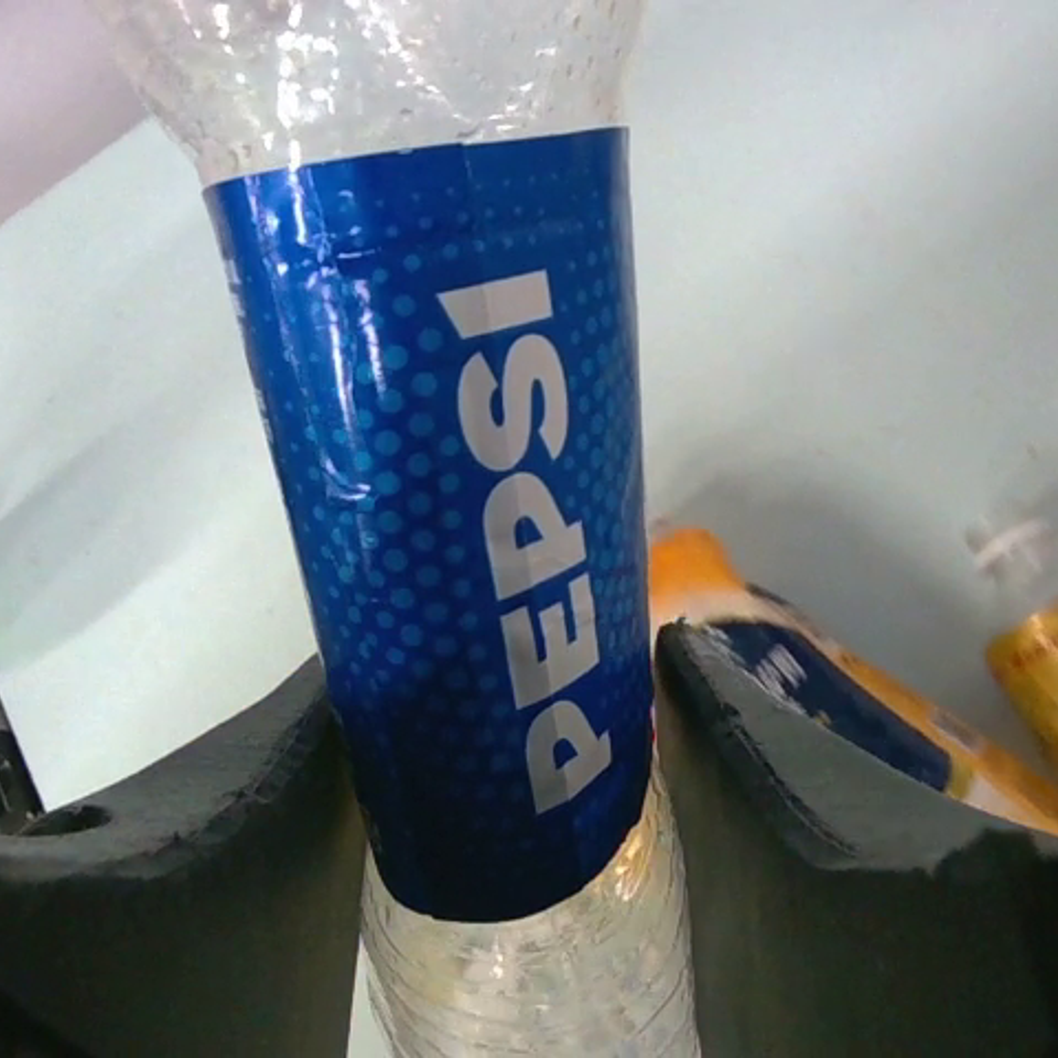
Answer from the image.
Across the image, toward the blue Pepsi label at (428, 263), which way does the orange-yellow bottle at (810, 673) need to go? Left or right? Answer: left
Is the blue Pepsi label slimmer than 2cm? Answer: no
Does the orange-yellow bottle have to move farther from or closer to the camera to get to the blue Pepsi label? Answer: closer
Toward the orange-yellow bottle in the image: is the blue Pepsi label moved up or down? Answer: down
